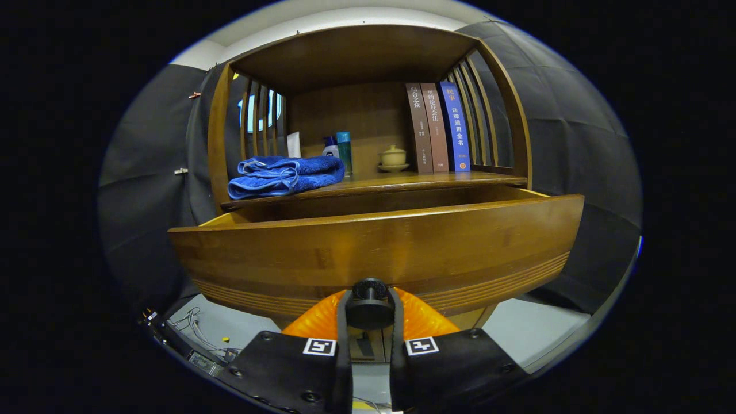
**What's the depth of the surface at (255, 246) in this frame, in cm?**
14.7cm

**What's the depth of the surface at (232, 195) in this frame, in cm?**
27.5cm

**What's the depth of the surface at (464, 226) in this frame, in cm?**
14.0cm

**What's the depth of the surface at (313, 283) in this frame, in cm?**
15.7cm

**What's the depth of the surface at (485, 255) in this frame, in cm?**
14.7cm

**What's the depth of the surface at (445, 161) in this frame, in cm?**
40.4cm

